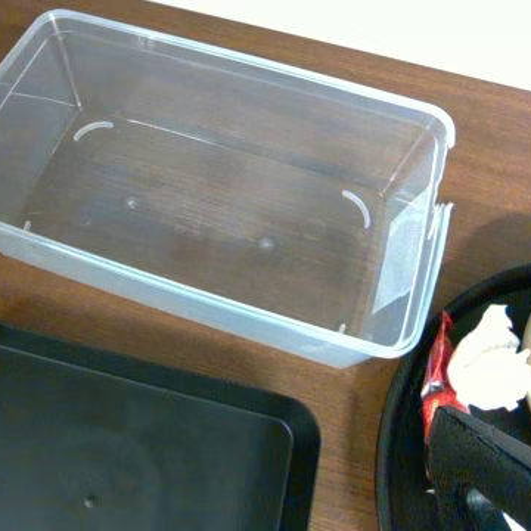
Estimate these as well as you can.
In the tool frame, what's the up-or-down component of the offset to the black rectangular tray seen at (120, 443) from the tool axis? The gripper-frame vertical offset from the gripper line to the black rectangular tray seen at (120, 443) comes out to 183mm down.
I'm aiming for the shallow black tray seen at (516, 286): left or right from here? To line up with the shallow black tray seen at (516, 286), the gripper must shift right.
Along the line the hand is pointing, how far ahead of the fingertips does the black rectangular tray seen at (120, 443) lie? The gripper's remaining advance to be level with the black rectangular tray seen at (120, 443) is 172mm.
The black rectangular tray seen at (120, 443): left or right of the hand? Relative to the gripper, the black rectangular tray seen at (120, 443) is on the left.
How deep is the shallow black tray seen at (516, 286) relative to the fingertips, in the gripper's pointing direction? Measured along the approach axis, the fingertips are short of the shallow black tray seen at (516, 286) by 250mm.
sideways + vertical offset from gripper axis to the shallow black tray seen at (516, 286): The alignment correction needed for the shallow black tray seen at (516, 286) in the tool frame is 243mm right and 102mm down.
